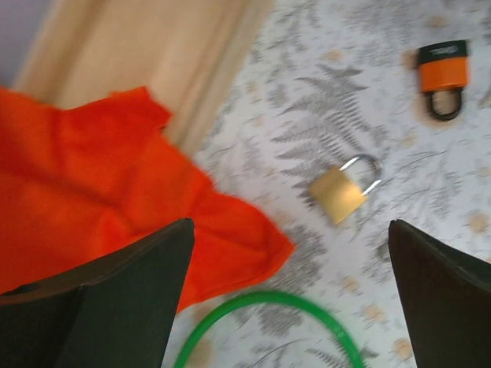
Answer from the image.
1. Planning a pinch grasp: is the brass padlock located at [335, 191] narrower than the 1 in finger gap?
[A] Yes
[B] No
B
2. Say how far the orange padlock located at [441, 57] is from the brass padlock located at [335, 191].
[A] 4.0 in
[B] 6.3 in
[C] 1.6 in
[D] 2.6 in
B
3. To pick up the orange padlock located at [441, 57], how wide is it across?
[A] 1.6 in
[B] 1.1 in
[C] 2.3 in
[D] 0.8 in
A
4. Give an estimate of the overall length of the brass padlock located at [335, 191].
[A] 2.9 in
[B] 1.8 in
A
5. What's the span of the orange padlock located at [441, 57] along its longest direction?
[A] 1.4 in
[B] 2.8 in
[C] 5.7 in
B
